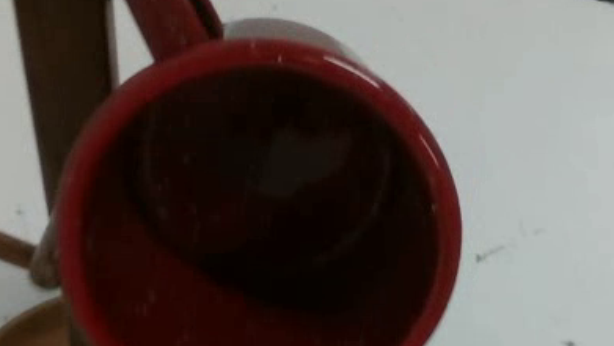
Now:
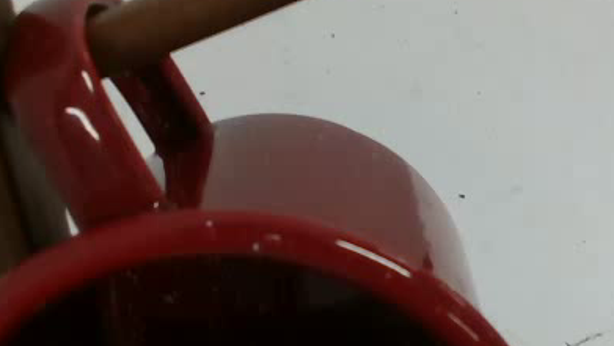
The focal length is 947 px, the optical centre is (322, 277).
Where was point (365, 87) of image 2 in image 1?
hidden
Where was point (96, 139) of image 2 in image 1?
[176, 8]
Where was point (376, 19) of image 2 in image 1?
out of view
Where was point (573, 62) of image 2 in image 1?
[482, 31]
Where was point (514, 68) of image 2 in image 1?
[432, 35]
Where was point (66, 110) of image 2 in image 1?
out of view
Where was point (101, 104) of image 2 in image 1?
out of view
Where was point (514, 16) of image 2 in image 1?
out of view
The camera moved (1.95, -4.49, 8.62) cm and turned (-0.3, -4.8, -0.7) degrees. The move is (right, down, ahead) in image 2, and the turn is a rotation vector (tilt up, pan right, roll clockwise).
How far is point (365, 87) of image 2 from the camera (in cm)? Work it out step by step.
In image 1: hidden, so can't triangulate
Estimated depth ~ 53.9 cm
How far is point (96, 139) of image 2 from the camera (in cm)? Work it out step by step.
In image 1: (176, 8)
Lens distortion: small
Without the rotation = (176, 8) rotated by (0.3, 4.8, 0.7) degrees = (260, 4)
Parallax in x = 260 - 96 = 164 px
Pixels from centre = 260 - 322 = -62 px
Depth = (focal length * move right - pixels from centre * move ahead) / parallax = (947 * 1.95 - (-62) * 8.62) / 164 = (1846.65 - (-534.44)) / 164 = 2381.09 / 164 = 14.5 cm
